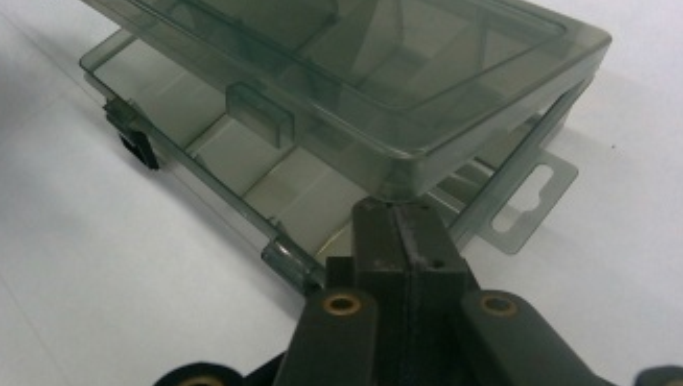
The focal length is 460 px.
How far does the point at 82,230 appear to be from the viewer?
224mm

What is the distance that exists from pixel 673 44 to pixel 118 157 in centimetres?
28.9

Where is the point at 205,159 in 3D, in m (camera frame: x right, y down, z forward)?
(-0.055, -0.013, 0.184)

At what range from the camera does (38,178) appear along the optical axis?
0.247m

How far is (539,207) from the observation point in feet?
0.497

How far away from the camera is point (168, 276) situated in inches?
8.01

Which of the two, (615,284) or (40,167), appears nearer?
(615,284)

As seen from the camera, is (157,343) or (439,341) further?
(157,343)

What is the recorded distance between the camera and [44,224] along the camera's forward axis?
0.230m

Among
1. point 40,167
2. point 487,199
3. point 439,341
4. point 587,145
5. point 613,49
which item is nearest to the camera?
point 439,341

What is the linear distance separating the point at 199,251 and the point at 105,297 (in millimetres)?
46

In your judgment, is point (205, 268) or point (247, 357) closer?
point (247, 357)

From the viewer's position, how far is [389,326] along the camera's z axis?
0.077 meters

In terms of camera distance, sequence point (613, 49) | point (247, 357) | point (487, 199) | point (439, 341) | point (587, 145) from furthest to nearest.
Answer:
1. point (613, 49)
2. point (587, 145)
3. point (247, 357)
4. point (487, 199)
5. point (439, 341)

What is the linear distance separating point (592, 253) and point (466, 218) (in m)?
0.067

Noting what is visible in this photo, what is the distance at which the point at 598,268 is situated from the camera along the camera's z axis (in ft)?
0.568

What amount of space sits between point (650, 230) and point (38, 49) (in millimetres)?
368

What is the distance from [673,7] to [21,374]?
0.355m

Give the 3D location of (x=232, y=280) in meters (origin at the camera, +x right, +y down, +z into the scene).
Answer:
(-0.047, 0.038, 0.197)

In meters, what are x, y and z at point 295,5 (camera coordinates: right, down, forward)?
(-0.023, -0.096, 0.236)

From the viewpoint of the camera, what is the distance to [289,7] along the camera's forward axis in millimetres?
235

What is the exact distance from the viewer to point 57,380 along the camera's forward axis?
0.187 metres

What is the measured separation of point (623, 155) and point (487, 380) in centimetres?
17.6
